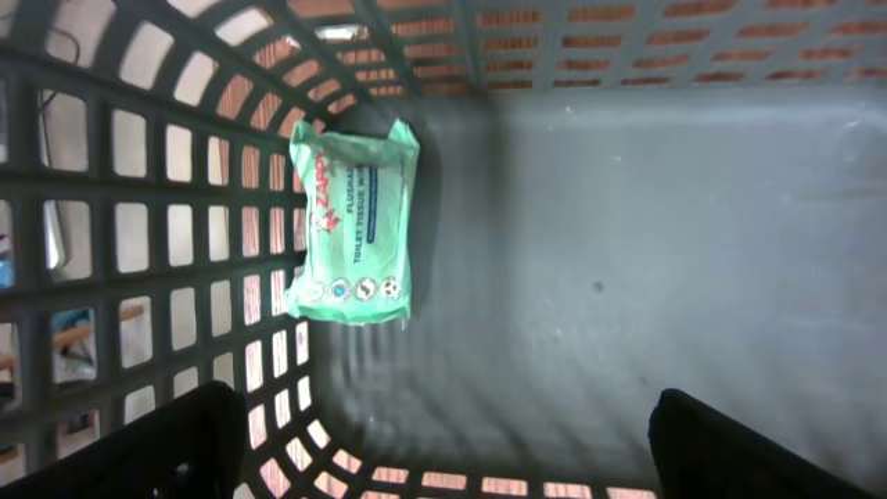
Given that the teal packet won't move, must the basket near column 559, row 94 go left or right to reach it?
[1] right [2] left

2

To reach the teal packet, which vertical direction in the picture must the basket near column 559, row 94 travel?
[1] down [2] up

1

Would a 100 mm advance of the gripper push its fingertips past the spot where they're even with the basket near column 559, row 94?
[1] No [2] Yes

1

